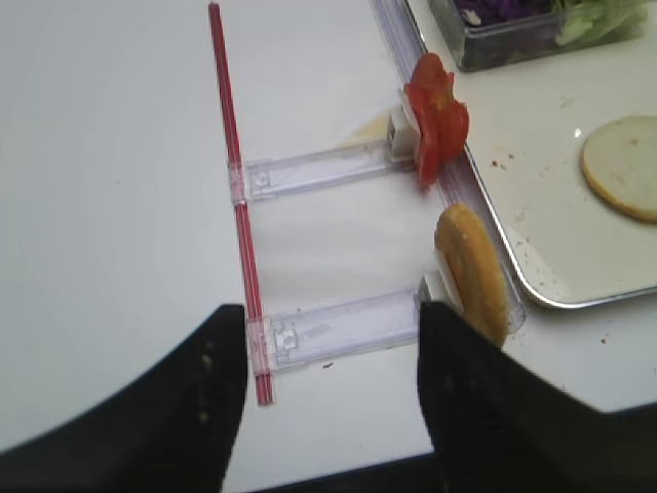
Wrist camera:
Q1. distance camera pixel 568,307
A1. 33.1 centimetres

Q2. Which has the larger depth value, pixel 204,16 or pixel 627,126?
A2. pixel 204,16

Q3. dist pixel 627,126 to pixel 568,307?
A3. 17.3 centimetres

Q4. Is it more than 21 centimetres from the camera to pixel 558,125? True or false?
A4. true

